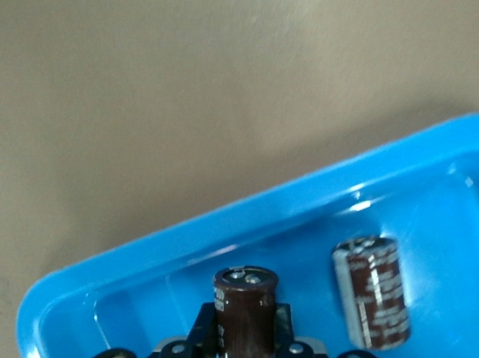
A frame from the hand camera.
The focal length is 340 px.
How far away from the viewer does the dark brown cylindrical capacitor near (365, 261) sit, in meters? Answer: 0.146 m
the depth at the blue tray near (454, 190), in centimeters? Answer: 16.4 cm
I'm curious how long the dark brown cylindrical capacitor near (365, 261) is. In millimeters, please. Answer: 51 mm
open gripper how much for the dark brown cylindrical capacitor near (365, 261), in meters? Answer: 0.027 m
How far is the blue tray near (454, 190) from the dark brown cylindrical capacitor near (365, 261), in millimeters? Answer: 61 mm
